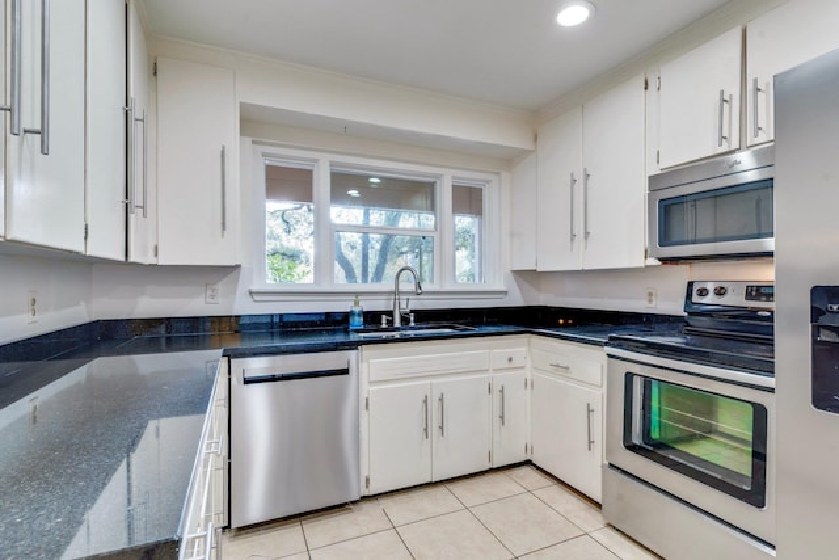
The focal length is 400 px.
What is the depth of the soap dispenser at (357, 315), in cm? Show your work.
Edges: (355, 295), (355, 330)
Actual size ≈ 22.0 cm
Size in the image = 330 - 295 = 35 px
Distance = focal length · actual size / size in the image = 400 · 22.0 / 35 = 251.4 cm
